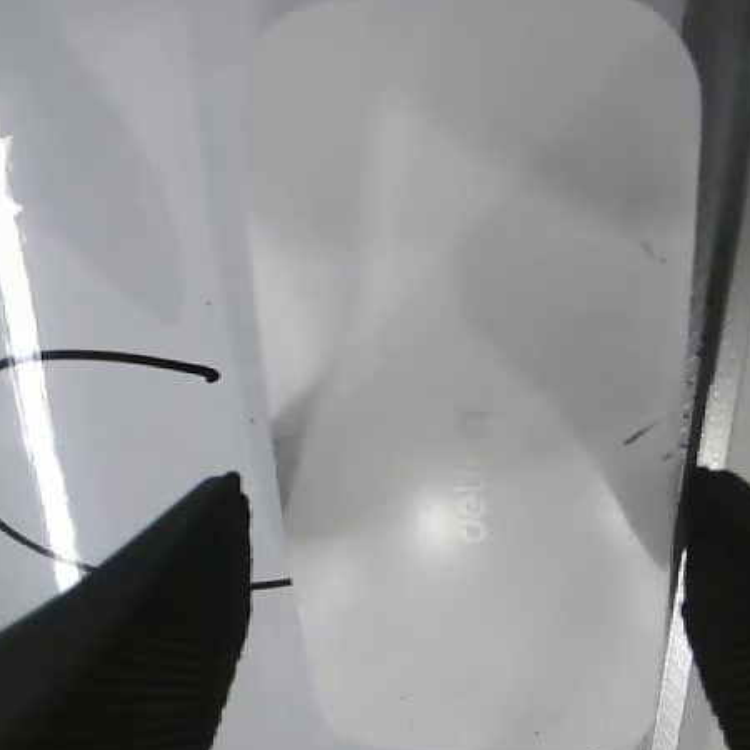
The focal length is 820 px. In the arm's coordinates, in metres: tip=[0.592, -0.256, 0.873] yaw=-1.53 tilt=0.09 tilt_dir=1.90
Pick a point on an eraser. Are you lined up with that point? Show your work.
Eraser: pixel (475, 354)
Where the gripper would land: (463, 515)
Offset right in the image: about 0.001 m
Offset up in the image: about 0.027 m
Image right, in the arm's axes = (cos(yaw), sin(yaw)) = (cos(-1.53), sin(-1.53)) = (0.041, -0.999)
Image up, in the arm's axes = (-sin(yaw), cos(yaw)) = (0.999, 0.041)
Move = offset right * image right + offset up * image up = 0.001 * (0.041, -0.999) + 0.027 * (0.999, 0.041) = (0.027, 0.000) m
Target = tip + move = (0.592, -0.256) + (0.027, 0.000) = (0.619, -0.256) m
Length of the move = sqrt(0.027^2 + 0.000^2) = 0.027 m
Lined up (within 0.02 m)? 0.027 >= 0.02, so no
